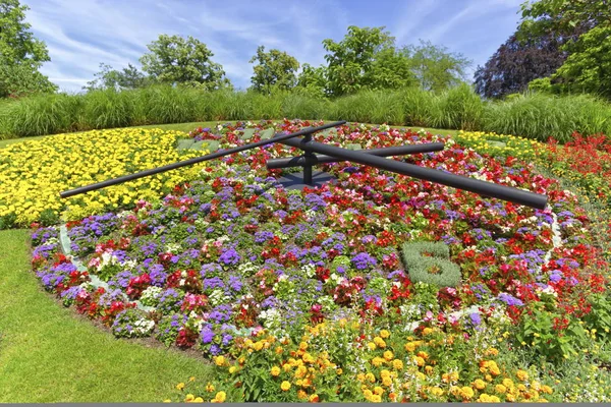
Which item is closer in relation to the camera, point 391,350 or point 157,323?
point 391,350

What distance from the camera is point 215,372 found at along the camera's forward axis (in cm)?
252

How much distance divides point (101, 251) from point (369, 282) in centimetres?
324

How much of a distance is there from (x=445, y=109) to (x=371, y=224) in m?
7.41

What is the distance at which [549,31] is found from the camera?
17.5m

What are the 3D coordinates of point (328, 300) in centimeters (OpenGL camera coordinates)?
(22, -94, -338)

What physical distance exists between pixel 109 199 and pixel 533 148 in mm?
8416

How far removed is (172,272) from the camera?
3967 millimetres

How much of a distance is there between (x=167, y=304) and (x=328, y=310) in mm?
1588

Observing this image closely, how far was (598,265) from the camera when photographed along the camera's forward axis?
391cm

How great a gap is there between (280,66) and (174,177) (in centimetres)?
4600

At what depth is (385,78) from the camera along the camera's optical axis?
24234 millimetres

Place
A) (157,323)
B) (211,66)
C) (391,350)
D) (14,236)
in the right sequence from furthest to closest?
1. (211,66)
2. (14,236)
3. (157,323)
4. (391,350)

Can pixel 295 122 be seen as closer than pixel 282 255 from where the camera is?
No

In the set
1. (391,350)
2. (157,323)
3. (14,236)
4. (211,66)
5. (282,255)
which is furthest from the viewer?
(211,66)

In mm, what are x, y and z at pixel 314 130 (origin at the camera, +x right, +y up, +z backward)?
(133, 1117, -5348)

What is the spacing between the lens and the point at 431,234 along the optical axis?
4.48 metres

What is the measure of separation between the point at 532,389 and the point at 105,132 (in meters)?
10.4

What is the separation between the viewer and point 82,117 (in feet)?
34.9

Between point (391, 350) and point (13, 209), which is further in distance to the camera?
point (13, 209)

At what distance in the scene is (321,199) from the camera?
5352 mm

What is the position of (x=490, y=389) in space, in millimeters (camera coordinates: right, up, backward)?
(1233, -1240, -2326)

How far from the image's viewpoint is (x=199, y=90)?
42.4 feet
